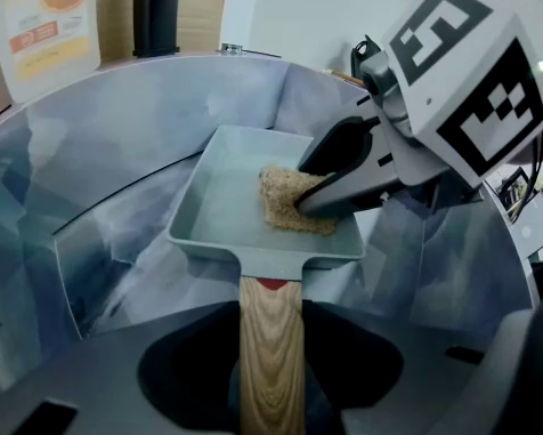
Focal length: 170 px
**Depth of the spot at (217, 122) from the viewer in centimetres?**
22.6 cm

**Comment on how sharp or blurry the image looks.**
Fairly soft, with some blur.

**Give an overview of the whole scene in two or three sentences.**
A pale green square pan with a wood-grain handle is held in the dark gripper at the bottom of the view, above a bluish-grey basin. A second gripper, carrying black-and-white square markers, holds a tan sponge against the inside of the pan. Part of a bottle with an orange and yellow label is visible at the upper left.

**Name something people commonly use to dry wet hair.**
A towel or a hair dryer

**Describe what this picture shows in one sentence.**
A robot gripper presses a tan sponge into a pale green square pan with a wooden handle, which is held by another gripper over a basin.

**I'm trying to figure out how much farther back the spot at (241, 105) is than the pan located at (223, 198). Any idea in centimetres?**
4.2 cm

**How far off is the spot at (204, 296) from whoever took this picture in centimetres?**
12.7 cm

